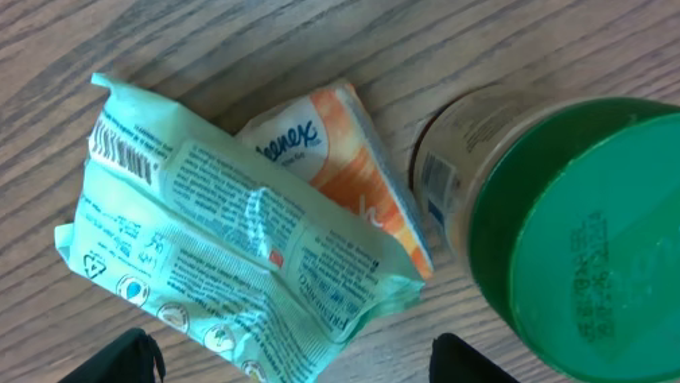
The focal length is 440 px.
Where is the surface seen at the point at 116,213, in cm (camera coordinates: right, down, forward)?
(-7.3, 0.7, 13.6)

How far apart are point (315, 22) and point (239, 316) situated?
10.6 cm

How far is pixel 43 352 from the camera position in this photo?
181mm

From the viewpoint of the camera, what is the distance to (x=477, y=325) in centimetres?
20.0

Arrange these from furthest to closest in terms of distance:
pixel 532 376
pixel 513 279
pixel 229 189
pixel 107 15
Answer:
pixel 532 376
pixel 107 15
pixel 229 189
pixel 513 279

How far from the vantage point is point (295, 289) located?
0.13 m

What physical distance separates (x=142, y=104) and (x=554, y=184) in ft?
0.37

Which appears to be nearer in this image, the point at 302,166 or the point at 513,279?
the point at 513,279

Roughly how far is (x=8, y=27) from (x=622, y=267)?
20.0cm

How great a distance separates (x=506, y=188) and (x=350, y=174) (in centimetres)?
5.4

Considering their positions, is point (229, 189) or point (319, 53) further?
point (319, 53)

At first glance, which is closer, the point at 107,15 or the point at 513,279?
the point at 513,279

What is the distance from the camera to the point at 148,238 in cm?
13.7

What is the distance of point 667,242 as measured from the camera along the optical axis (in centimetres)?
10.0

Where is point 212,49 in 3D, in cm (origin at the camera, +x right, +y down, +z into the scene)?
(-4.7, -5.2, 15.5)

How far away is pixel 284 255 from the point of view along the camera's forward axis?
0.427ft

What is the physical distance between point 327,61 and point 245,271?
3.19 inches

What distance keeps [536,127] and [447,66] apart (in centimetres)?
6.5

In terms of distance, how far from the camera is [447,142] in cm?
14.5

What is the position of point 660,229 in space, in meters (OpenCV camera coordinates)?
(0.069, 0.008, 0.099)

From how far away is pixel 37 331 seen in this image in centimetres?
17.8

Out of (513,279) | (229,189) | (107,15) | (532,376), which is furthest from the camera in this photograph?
(532,376)

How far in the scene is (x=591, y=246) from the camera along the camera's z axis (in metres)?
0.10
